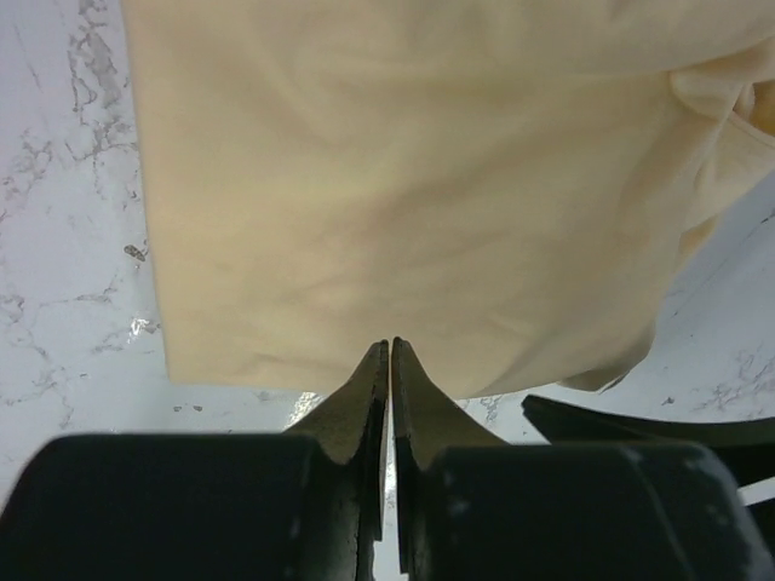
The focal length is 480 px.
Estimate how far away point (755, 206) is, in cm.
24.9
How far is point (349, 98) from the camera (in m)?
0.169
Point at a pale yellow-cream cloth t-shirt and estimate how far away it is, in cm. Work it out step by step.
Position in the image: (480, 180)
Edge pixels: (147, 198), (735, 198)
Apparent span = 735 - 147 = 588 px
Real span ≈ 23.6 cm
Distance from the camera = focal length * real span / apparent span = 480 * 23.6 / 588 = 19.3 cm
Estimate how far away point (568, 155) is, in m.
0.180
